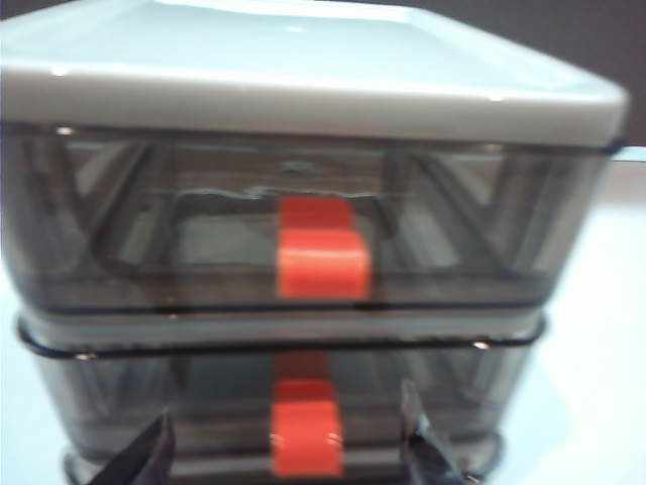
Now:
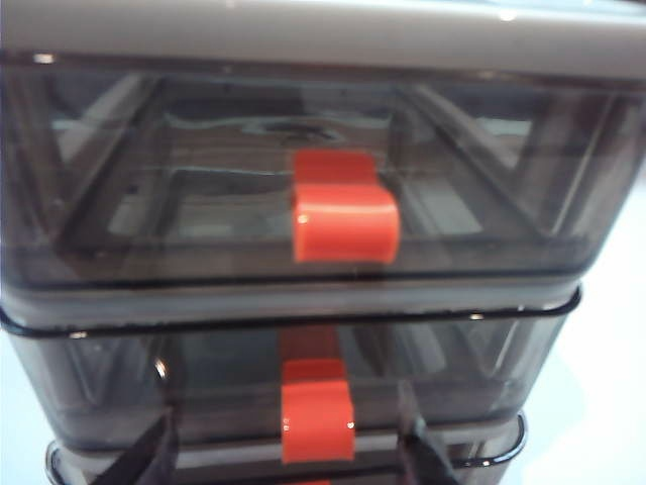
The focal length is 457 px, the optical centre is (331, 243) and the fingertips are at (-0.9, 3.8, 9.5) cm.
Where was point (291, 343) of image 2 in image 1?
[283, 363]
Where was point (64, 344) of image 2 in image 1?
[78, 362]
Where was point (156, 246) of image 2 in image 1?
[160, 274]
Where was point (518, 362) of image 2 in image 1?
[493, 386]
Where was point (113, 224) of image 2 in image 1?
[125, 247]
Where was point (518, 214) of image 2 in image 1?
[489, 249]
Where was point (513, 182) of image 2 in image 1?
[484, 220]
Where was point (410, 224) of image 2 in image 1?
[401, 251]
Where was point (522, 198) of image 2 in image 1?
[492, 235]
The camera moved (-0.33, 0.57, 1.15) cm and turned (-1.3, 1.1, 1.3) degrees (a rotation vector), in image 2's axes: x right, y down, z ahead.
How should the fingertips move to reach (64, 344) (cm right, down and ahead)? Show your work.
In image 1: (78, 362)
Lens distortion: small
Without the rotation = (78, 362) rotated by (1.3, -1.1, -1.3) degrees = (71, 358)
Disparity in y = 358 - 344 = 14 px
Pixels from centre = 358 - 243 = 115 px
Depth = (focal length * move down - pixels from centre * move ahead) / disparity = (457 * 0.57 - 115 * 1.15) / 14 = (260.49 - 132.25) / 14 = 128.24 / 14 = 9.2 cm
Right of the camera = (x - centre x) * depth / focal length = (64 - 331) * 9.2 / 457 = -5.4 cm
Down from the camera = (y - centre y) * depth / focal length = (344 - 243) * 9.2 / 457 = 2.0 cm
Offset = (right, down, depth) - fingertips = (-5.4, 2.0, 9.2) - (-0.9, 3.8, 9.5) = (-4.5, -1.8, -0.3) cm
Would closing now pinch that exact spot? maybe
